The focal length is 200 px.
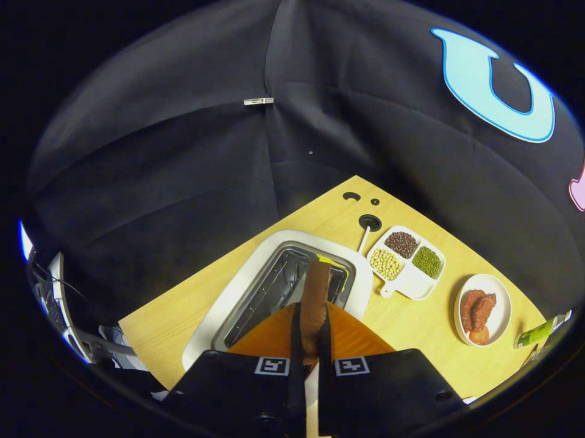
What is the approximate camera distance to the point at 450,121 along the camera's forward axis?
0.286 metres

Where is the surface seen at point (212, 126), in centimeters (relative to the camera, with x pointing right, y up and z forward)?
(-25.6, 32.9, 52.8)

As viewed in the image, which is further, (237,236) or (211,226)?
(237,236)

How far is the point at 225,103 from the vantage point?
49.6cm

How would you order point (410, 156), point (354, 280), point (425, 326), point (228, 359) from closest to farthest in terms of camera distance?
point (228, 359) → point (354, 280) → point (425, 326) → point (410, 156)

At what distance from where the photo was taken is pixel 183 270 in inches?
29.11

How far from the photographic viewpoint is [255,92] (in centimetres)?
53.4

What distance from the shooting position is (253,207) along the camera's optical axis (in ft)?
2.661

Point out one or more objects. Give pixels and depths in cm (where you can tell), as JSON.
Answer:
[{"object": "toaster", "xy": [261, 285], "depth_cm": 17.0}, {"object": "bread", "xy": [314, 301]}]

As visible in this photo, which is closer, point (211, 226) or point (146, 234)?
point (146, 234)

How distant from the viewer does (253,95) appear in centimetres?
54.1

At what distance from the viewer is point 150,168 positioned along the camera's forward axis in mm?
471

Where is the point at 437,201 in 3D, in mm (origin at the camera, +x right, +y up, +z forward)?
(389, 59, 435)

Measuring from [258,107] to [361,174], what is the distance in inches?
17.58

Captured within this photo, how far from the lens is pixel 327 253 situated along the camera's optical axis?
0.191 m

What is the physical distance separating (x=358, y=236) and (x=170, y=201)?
0.592 metres

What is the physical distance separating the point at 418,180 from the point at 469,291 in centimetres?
35.5

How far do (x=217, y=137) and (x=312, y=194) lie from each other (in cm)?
45.2
